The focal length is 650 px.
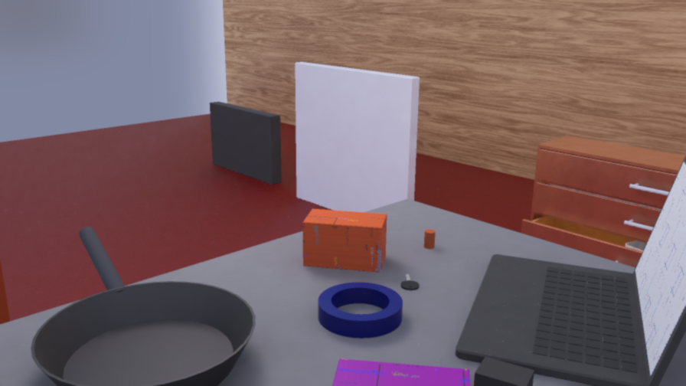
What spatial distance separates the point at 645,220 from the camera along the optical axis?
79.01 inches

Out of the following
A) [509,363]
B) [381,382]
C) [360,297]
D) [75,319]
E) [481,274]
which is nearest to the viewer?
[381,382]

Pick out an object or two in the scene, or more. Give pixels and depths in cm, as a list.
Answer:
- laptop [587,311]: 84.5 cm
- pan [143,332]: 79.7 cm
- key [409,284]: 93.7 cm

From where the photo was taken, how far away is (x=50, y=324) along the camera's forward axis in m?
0.74

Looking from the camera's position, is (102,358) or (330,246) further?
(330,246)

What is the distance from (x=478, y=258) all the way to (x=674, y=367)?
0.35 m

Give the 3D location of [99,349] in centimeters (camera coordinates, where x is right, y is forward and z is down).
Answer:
(-28.5, 75.9, 18.3)

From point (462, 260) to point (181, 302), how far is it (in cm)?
44.4

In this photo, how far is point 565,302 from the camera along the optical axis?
868mm

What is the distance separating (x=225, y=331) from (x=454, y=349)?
0.914 feet

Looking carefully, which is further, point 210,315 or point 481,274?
point 481,274

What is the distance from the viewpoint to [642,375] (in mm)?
704

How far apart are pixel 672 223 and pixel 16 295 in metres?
2.32

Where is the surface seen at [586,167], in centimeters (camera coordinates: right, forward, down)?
(79.3, 210.7, -8.3)

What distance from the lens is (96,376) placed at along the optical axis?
2.317 feet

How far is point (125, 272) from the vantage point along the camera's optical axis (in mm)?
2635

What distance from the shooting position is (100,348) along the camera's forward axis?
0.76 metres

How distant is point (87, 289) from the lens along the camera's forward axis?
8.127ft
